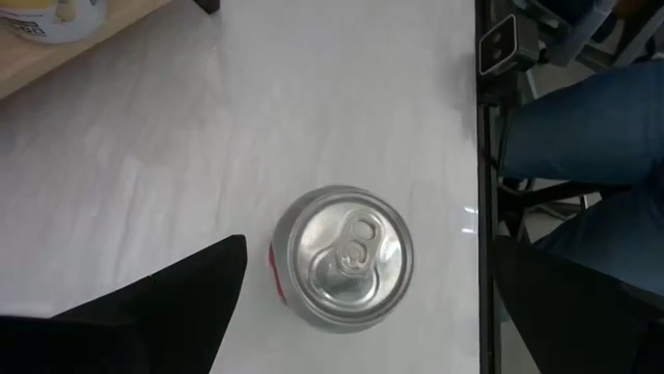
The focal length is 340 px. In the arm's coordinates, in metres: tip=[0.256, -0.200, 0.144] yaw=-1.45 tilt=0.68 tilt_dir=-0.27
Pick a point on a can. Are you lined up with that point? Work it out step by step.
Can: pixel (342, 261)
Spot straight below the gripper: (344, 254)
Error right in the picture ≈ 0.000 m
Error up in the picture ≈ -0.002 m
Picture right, in the arm's axes = (cos(yaw), sin(yaw)) = (cos(-1.45), sin(-1.45)) = (0.121, -0.993)
Picture up, in the arm's axes = (-sin(yaw), cos(yaw)) = (0.993, 0.121)
Move = error right × picture right + error up × picture up = 0.000 × (0.121, -0.993) + (-0.002) × (0.993, 0.121) = (-0.002, 0.000) m
New position = tip + move = (0.256, -0.200) + (-0.002, 0.000) = (0.254, -0.200) m
Distance to move = √((-0.002)² + 0.000²) = 0.002 m
Lined up (within 0.02 m)? 0.002 < 0.02, so yes
